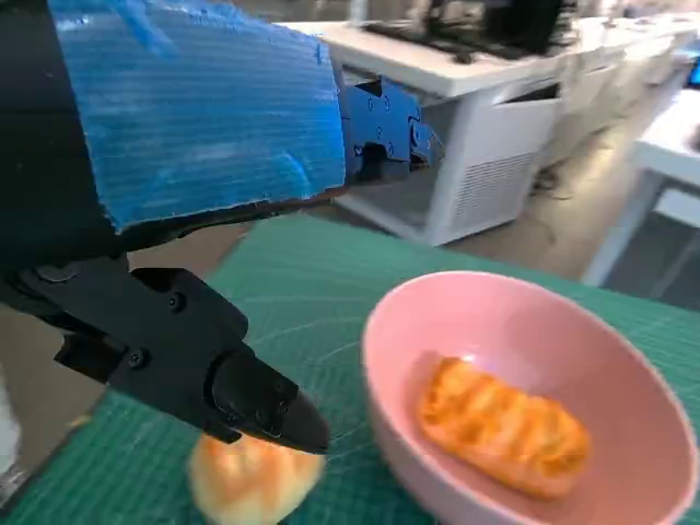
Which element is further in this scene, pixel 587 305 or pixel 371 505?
pixel 587 305

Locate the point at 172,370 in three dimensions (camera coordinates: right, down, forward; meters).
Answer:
(-0.034, 0.020, 0.082)

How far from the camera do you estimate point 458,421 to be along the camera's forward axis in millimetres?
284

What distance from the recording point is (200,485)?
23.6 centimetres

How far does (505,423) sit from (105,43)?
11.41 inches

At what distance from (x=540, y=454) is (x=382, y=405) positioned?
122 mm

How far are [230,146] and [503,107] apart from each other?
1648mm

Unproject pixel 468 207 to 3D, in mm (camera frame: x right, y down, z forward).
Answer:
(494, -239, 1765)

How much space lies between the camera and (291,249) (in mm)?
485

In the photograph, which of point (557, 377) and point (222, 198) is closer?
point (222, 198)

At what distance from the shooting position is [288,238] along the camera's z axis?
0.500m

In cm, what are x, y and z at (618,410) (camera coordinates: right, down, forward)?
(18.3, 9.9, 28.8)

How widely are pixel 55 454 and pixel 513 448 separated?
0.288 meters

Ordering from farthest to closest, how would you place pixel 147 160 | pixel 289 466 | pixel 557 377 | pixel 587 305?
pixel 587 305 → pixel 557 377 → pixel 289 466 → pixel 147 160

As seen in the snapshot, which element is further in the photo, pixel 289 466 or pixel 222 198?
pixel 289 466

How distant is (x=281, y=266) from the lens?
1.501ft

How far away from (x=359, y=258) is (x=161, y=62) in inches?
17.24

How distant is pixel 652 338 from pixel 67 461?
0.537 m

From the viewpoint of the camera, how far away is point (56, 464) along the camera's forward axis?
10.32 inches

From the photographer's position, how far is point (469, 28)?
1.538 m

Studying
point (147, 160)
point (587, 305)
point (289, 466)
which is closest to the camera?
point (147, 160)

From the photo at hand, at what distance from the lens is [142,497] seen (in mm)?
255

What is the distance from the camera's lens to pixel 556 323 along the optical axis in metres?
0.338
